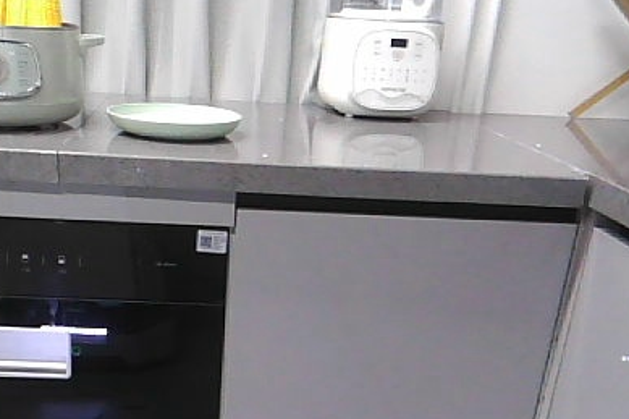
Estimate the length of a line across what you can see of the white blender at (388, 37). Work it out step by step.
True span ≈ 20.4 cm
Opposite edges: (324, 31), (440, 42)
Apparent span = √((440 - 324)² + (42 - 31)²) = 117 px
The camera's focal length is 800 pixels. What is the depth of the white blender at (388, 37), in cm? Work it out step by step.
Distance = focal length × true span / apparent span = 800 × 20.4 / 117 = 139.5 cm
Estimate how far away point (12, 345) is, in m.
1.11
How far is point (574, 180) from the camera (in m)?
1.04
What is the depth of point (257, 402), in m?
1.16
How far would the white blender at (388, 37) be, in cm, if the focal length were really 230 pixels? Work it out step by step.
Distance = focal length × true span / apparent span = 230 × 20.4 / 117 = 40.1 cm
